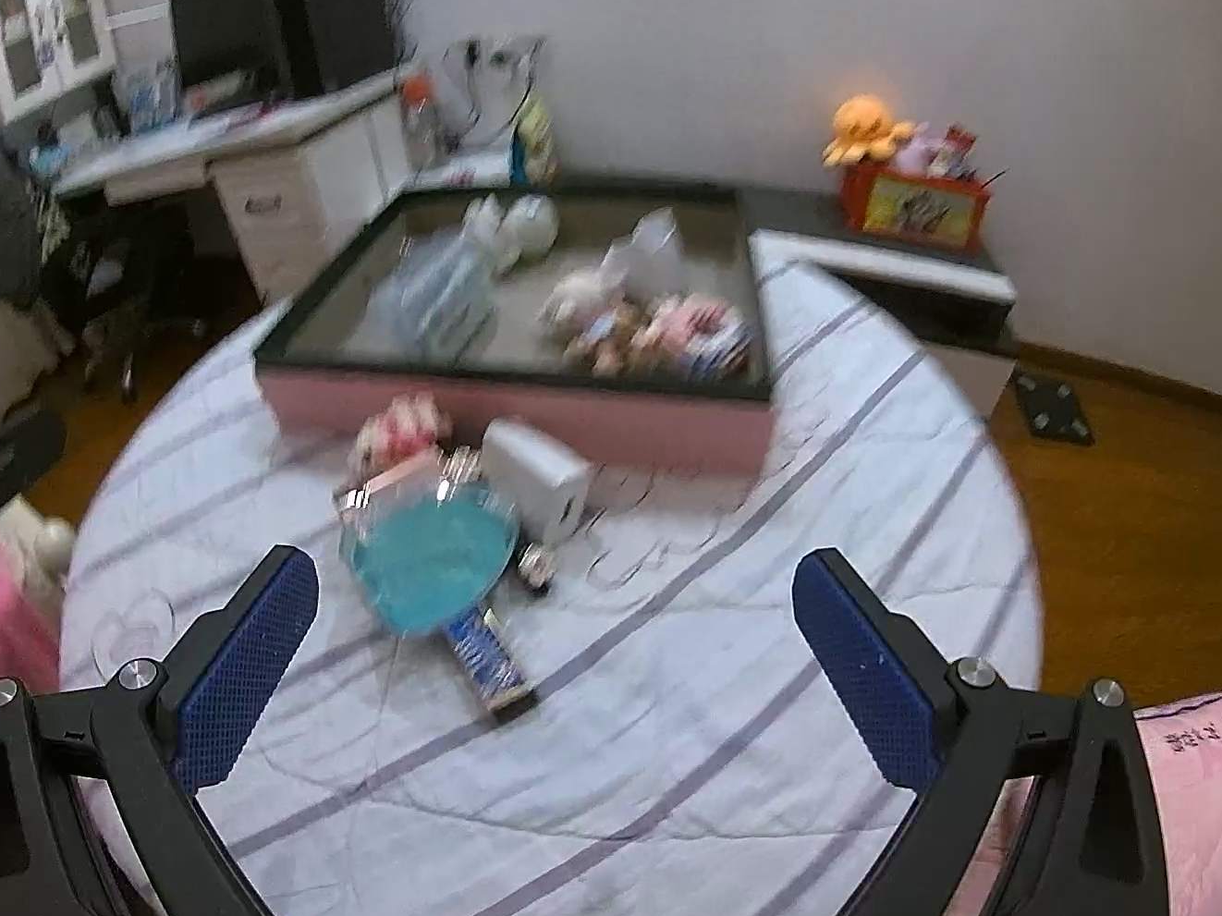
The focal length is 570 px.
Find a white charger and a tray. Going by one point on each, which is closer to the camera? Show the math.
White charger: pixel (533, 470), depth ≈ 24.5 cm
Tray: pixel (323, 370), depth ≈ 28.9 cm
Compare the depths: 24.5 < 28.9
Answer: white charger
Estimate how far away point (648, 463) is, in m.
0.281
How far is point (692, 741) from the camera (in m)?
0.179
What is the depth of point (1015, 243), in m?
1.125
